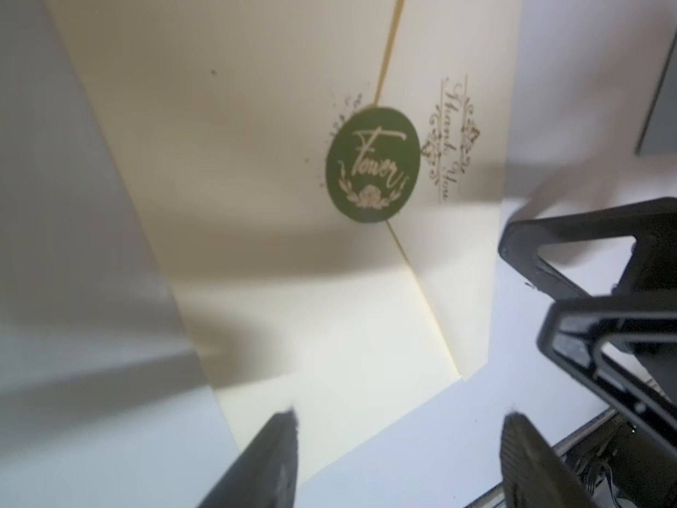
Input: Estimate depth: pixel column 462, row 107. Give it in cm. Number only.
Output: 10.4
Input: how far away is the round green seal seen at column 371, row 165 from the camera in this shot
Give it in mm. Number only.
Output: 101
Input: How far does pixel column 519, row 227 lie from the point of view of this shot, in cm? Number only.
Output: 13.7
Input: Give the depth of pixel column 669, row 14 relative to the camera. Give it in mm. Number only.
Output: 125
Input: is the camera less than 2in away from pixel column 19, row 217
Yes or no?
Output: no
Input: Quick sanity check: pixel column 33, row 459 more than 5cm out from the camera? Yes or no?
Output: yes
